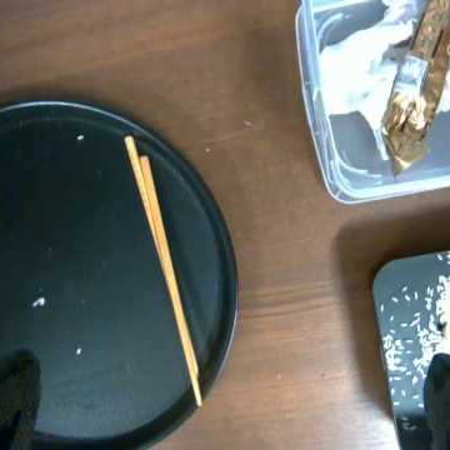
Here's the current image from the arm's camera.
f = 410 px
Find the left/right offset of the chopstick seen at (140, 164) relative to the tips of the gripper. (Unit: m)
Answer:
Left: 0.088m
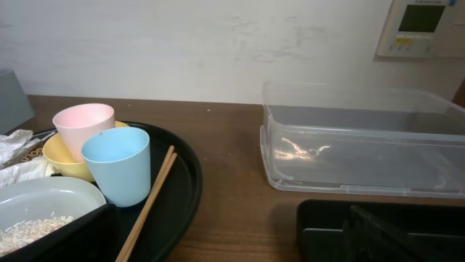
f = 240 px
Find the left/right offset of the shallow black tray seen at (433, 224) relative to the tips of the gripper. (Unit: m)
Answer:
Right: 0.240m
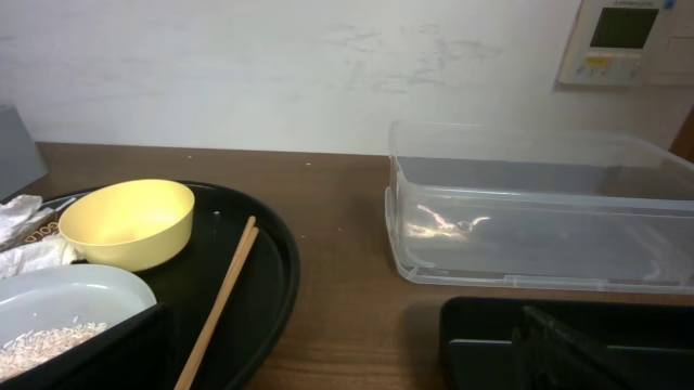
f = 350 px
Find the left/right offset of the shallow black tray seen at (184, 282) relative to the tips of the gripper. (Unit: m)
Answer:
Left: 0.153m
